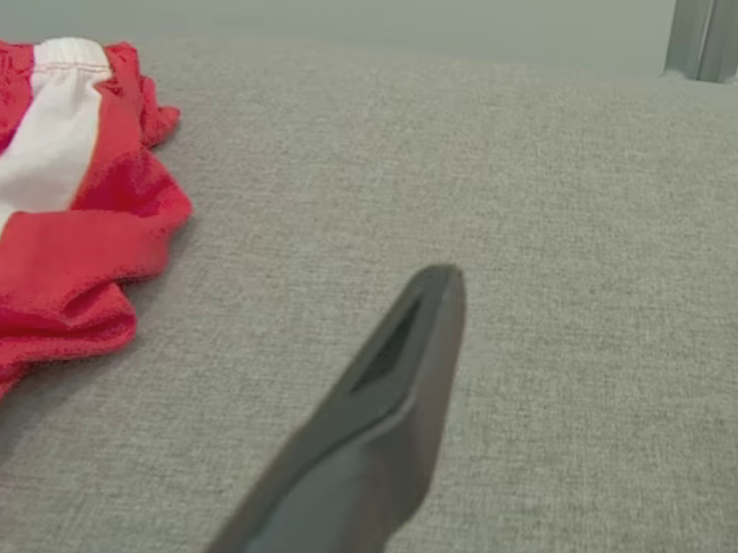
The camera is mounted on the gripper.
Prompt: Depth estimate for point 445,298, please.
Response: 9.8 centimeters.

Prompt: Guess how far point 56,324 is from the lens.
Response: 23.3 centimeters.

Prompt: Quick one: depth of point 136,290?
Response: 26.9 centimeters.

Prompt: Depth check: which is nearer the camera, point 47,75 or point 195,147?
Response: Point 47,75.

